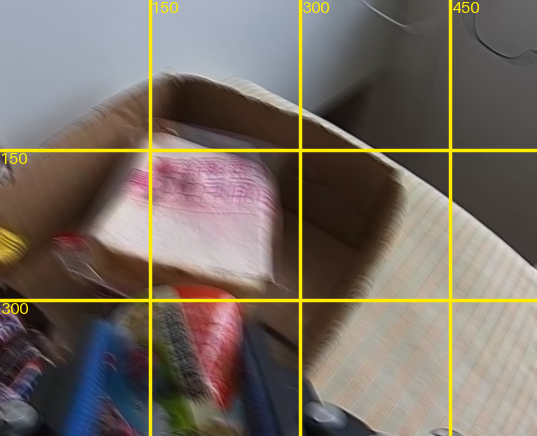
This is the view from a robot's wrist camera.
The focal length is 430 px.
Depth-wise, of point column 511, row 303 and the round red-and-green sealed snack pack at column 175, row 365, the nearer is the round red-and-green sealed snack pack at column 175, row 365.
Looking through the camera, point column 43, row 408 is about 69 millimeters away.
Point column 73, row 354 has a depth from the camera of 87 millimeters.
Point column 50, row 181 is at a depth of 215 millimeters.
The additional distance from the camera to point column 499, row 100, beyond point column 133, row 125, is 308 millimeters.
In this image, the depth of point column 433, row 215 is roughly 293 millimeters.
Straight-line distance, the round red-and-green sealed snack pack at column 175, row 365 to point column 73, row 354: 24 millimeters.
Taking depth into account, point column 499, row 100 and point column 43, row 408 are 667 millimeters apart.
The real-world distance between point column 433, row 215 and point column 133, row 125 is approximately 212 millimeters.
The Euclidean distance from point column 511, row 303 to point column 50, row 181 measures 296 millimeters.
